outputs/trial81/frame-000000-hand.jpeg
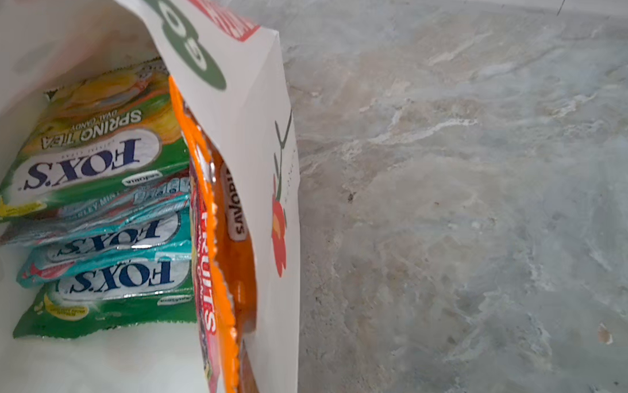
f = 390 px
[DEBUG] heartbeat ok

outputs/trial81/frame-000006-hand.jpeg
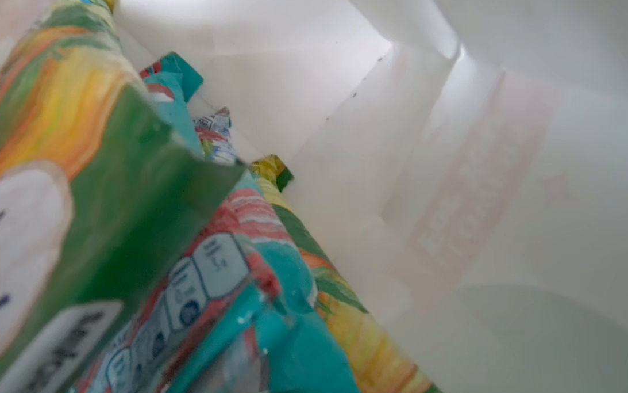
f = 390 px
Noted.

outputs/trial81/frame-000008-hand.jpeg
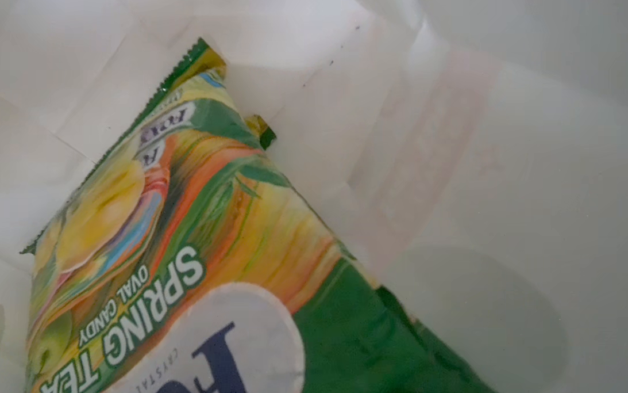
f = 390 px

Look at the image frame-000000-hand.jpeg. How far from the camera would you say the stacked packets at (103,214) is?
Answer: Estimated at 23.8 centimeters.
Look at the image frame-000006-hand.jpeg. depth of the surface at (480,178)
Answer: It's 16.0 centimeters away.
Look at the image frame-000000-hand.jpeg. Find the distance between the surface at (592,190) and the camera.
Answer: I'd estimate 34.4 centimeters.
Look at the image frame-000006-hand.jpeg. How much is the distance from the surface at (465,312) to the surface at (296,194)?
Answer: Somewhere around 7.8 centimeters.
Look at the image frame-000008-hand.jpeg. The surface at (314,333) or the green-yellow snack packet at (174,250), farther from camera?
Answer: The green-yellow snack packet at (174,250) is the farther one.
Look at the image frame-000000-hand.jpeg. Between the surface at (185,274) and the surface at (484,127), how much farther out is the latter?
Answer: Something like 13.2 centimeters.
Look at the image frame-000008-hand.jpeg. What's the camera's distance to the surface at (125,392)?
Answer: 9.4 centimeters.
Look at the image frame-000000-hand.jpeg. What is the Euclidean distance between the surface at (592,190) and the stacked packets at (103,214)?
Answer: About 36.0 centimeters.
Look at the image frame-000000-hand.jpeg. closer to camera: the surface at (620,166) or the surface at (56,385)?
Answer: The surface at (56,385) is nearer.
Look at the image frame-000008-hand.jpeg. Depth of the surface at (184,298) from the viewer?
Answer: Depth: 10.1 centimeters.
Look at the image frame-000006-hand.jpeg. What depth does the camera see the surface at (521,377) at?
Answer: Roughly 14.6 centimeters from the viewpoint.
